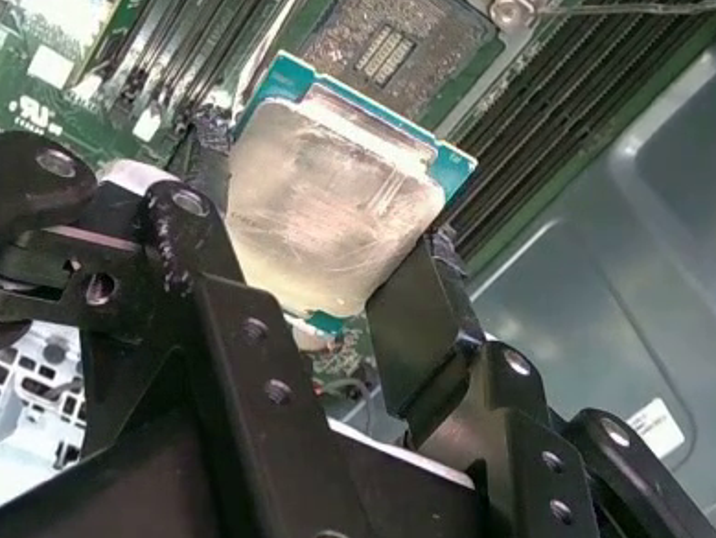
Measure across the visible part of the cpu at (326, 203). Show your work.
Real size ~ 4.2 cm
Endpoints: (232, 149), (409, 250)
Size in pixels = sqrt((409 - 232)**2 + (250 - 149)**2) = 204 px
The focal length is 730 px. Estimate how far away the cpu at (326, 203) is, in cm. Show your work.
Distance from the camera = focal length * real size / size in pixels = 730 * 4.2 / 204 = 15.0 cm
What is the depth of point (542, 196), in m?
0.282
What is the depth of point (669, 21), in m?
0.241
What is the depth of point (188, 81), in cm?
25.7
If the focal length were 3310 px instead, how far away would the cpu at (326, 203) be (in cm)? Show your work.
Distance from the camera = focal length * real size / size in pixels = 3310 * 4.2 / 204 = 68.1 cm
